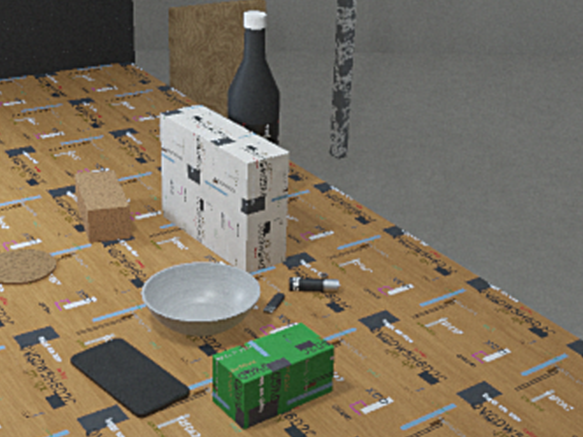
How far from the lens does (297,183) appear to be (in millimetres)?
1615

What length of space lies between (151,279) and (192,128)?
0.786 ft

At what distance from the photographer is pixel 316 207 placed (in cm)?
153.4

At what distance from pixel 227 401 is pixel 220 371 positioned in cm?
3.3

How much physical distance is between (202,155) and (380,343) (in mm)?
362

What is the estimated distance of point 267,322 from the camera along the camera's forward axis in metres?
1.234

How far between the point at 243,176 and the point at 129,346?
0.265 m

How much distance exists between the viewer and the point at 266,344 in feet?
3.542

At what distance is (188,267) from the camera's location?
1.269 meters

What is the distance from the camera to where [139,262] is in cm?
136.2

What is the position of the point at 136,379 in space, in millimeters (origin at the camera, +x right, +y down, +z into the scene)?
(-169, 177, 1106)

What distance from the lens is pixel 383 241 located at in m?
1.439

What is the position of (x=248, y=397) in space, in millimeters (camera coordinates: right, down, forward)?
(-44, 184, 1028)

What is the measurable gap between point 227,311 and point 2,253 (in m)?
0.336

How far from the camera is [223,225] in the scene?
4.438ft

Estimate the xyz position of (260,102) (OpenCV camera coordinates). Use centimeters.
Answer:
(-4.3, -16.5, 141.4)

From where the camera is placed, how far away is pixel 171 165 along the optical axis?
143.1 centimetres
